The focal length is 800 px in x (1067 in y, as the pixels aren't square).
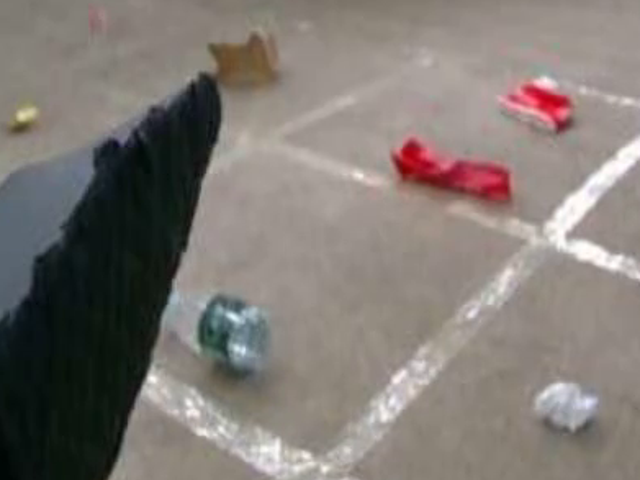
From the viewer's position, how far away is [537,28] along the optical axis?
2172 millimetres

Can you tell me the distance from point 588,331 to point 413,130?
664 mm

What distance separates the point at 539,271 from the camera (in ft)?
3.733

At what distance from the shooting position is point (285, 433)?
917 mm

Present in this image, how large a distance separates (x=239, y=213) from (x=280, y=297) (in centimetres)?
24.0

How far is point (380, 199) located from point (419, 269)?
0.704 ft

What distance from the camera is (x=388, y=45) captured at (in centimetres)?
207.0

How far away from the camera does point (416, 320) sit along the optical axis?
1067mm

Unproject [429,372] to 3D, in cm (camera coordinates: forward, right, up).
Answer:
(97.7, 13.5, -11.8)

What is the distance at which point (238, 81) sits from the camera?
1.872m

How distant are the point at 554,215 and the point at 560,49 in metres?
0.838

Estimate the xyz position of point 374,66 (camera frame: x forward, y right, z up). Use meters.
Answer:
(1.948, 0.135, 0.321)

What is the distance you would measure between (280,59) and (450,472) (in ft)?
4.241

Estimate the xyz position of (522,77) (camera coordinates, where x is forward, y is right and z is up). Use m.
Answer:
(1.811, 0.476, 0.285)

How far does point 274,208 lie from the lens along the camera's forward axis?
1353 millimetres

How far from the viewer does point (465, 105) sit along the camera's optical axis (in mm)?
1693

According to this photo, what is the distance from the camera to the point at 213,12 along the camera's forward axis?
2.418 meters
